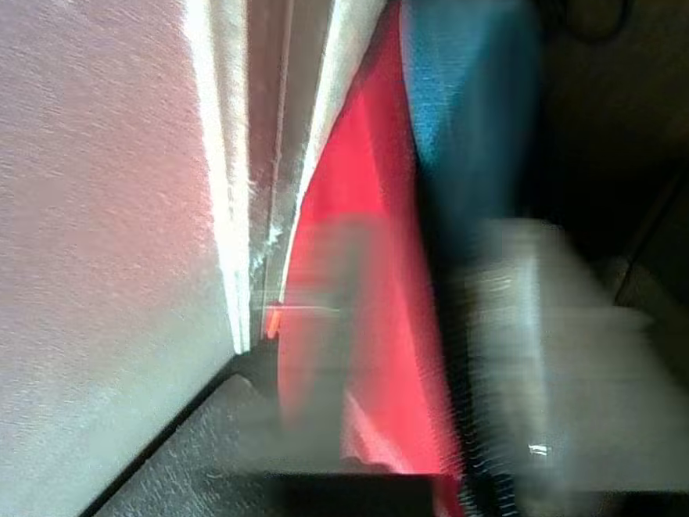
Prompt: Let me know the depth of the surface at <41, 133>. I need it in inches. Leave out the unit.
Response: 7

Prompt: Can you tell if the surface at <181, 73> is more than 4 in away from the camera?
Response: yes

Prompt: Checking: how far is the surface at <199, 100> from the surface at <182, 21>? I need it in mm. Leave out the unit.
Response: 44

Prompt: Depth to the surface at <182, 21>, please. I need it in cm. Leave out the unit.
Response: 20

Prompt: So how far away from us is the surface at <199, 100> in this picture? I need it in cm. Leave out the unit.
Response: 24

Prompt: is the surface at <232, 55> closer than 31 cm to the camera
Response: yes

